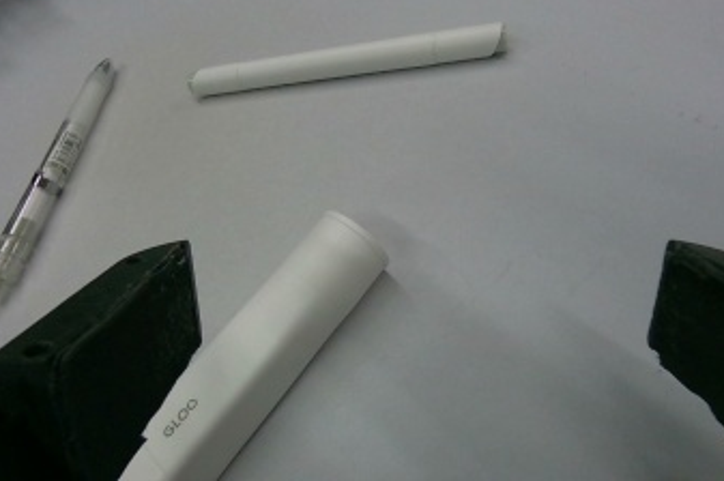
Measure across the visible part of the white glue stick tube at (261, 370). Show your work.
Real span ≈ 2.4 cm
Opposite edges: (218, 336), (287, 391)
Apparent span = √((287 − 218)² + (391 − 336)²) = 88 px
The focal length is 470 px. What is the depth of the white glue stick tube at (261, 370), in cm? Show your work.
Distance from the camera = focal length × real span / apparent span = 470 × 2.4 / 88 = 12.8 cm
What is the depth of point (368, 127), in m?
0.185
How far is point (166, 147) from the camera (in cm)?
21.0
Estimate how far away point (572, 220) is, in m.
0.140
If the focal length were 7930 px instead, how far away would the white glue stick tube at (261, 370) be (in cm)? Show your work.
Distance from the camera = focal length × real span / apparent span = 7930 × 2.4 / 88 = 216.3 cm
